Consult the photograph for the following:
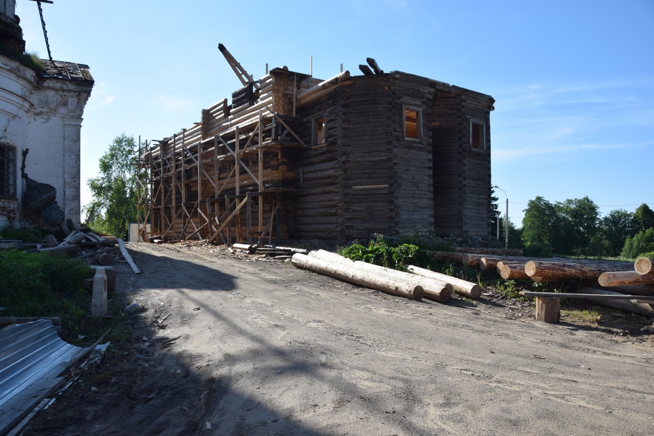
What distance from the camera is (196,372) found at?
15.8 feet

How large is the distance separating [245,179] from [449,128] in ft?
31.7

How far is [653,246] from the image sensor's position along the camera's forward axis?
53500 millimetres

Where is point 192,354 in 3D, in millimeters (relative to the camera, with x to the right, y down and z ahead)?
(-1725, 1759, 5391)

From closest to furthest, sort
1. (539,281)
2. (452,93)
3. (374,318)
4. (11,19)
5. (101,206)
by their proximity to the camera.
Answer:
(374,318), (539,281), (11,19), (452,93), (101,206)

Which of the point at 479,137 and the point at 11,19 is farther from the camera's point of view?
the point at 479,137

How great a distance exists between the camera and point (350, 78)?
52.4 feet

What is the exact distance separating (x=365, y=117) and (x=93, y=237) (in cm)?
1046

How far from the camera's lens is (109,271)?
816cm

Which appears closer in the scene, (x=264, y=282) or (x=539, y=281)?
(x=539, y=281)

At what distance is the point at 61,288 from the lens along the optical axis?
7.73 metres

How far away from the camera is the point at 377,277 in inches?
384

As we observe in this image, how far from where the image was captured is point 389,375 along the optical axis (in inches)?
181

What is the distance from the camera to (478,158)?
18641 mm

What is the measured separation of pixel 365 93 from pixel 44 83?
10921 mm

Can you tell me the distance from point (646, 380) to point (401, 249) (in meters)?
7.01

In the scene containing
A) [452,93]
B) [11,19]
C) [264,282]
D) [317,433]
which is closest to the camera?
[317,433]

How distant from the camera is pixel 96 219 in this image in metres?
44.1

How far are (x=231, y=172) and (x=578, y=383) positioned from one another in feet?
58.1

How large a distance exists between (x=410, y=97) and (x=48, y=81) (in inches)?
497

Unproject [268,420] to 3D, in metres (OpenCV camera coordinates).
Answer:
(-0.51, 1.77, 3.66)

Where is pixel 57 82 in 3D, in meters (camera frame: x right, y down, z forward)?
(-8.79, -4.44, 13.71)

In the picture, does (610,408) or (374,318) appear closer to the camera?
(610,408)
